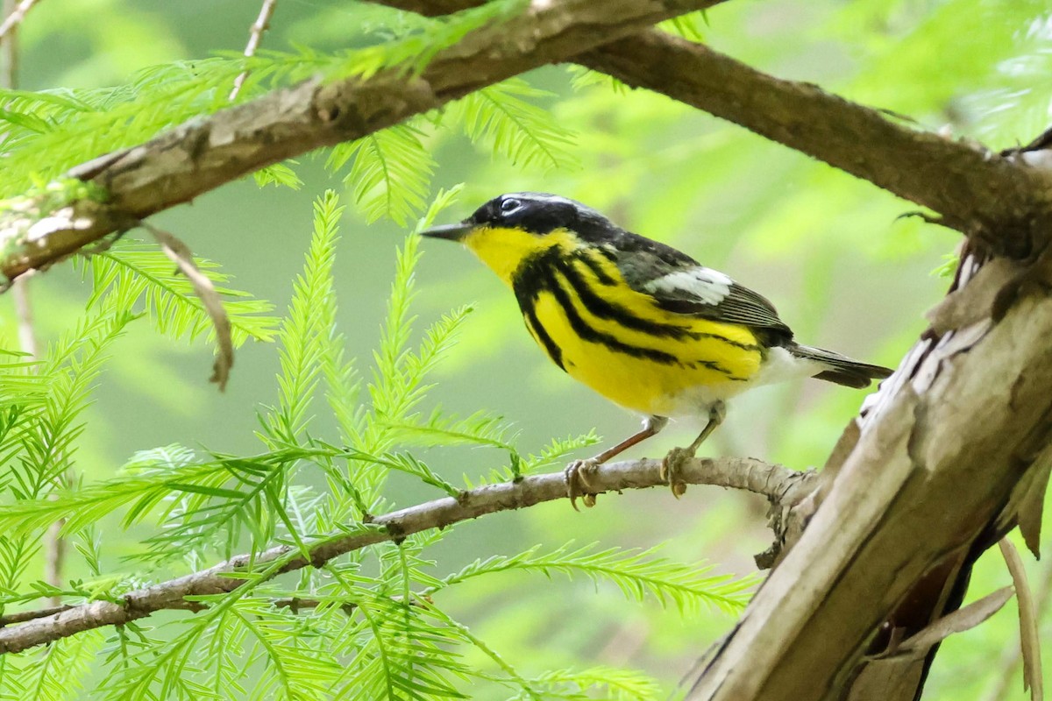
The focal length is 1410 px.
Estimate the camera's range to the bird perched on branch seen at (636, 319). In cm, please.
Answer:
Estimated at 32.0 centimetres.
